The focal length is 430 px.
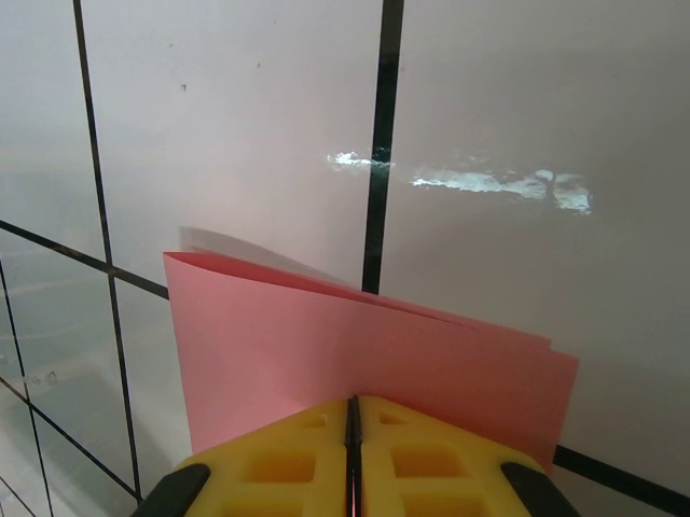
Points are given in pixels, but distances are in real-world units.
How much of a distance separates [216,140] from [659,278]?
90 mm

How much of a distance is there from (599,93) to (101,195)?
5.32 inches

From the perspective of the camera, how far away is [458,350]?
7.7cm

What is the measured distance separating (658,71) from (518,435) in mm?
59

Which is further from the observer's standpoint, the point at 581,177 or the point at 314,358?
the point at 314,358

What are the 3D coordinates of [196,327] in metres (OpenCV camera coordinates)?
(-0.041, 0.018, 0.118)

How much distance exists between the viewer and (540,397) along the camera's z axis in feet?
0.233

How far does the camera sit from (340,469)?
2.47 inches

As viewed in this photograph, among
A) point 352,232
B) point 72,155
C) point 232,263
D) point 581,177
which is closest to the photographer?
point 581,177

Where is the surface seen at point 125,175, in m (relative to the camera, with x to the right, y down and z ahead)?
(-0.064, -0.026, 0.124)

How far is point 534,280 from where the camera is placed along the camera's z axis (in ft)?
0.221

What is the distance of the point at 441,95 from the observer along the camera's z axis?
0.224 ft

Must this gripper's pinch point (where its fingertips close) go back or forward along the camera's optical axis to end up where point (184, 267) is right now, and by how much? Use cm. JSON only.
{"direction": "forward", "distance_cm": 1.9}

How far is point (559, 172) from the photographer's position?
62mm

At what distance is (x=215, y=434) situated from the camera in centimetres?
12.7

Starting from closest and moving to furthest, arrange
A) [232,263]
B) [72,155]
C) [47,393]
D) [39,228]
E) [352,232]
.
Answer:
1. [352,232]
2. [232,263]
3. [72,155]
4. [39,228]
5. [47,393]

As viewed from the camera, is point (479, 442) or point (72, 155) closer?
point (479, 442)

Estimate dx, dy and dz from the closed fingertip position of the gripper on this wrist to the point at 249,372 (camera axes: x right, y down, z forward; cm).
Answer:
(-2.6, -0.6, 1.6)

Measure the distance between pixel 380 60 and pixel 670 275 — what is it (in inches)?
2.16

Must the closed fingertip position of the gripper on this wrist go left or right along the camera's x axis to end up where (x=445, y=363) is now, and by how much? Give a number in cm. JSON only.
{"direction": "right", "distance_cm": 1.7}

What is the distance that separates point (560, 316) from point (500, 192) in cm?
2.2

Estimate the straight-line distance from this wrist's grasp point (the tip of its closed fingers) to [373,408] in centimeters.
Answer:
1.3

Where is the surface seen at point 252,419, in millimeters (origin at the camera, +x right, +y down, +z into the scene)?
(-25, 42, 114)

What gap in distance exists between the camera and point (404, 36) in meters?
0.069

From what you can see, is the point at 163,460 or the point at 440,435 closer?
the point at 440,435

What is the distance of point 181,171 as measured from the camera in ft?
0.358

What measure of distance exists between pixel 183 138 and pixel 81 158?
54 mm
